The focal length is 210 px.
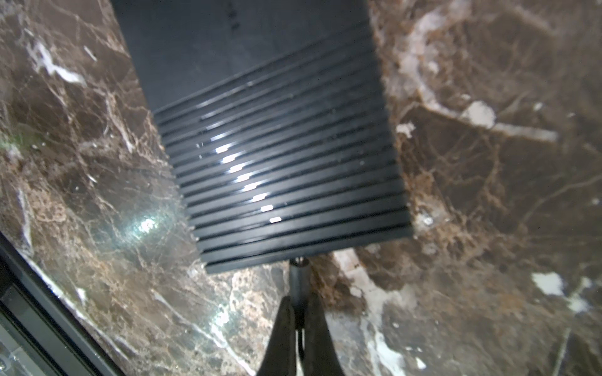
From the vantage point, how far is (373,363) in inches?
3.85

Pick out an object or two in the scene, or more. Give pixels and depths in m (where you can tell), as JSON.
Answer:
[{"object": "marble tabletop", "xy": [146, 224], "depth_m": 0.106}, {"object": "ribbed switch", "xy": [276, 155]}]

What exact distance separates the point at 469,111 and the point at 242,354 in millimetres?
145

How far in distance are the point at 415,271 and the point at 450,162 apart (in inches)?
1.66

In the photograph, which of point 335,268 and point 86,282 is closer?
point 335,268

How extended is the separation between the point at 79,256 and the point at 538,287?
219 millimetres

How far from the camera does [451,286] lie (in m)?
0.084

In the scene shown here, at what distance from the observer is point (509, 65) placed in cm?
6.6

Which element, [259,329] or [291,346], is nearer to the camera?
[291,346]

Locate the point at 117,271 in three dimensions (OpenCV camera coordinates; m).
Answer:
(-0.103, 0.045, 0.117)

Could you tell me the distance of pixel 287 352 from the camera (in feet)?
0.208

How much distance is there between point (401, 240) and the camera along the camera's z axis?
3.29 inches

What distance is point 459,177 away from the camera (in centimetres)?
7.5

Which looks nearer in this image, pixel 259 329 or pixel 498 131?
pixel 498 131

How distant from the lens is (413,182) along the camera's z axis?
0.257 ft

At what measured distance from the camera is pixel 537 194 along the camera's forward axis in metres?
0.072

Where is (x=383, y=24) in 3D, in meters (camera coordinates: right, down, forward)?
(0.027, -0.050, 0.070)

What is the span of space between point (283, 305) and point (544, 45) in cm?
11.8
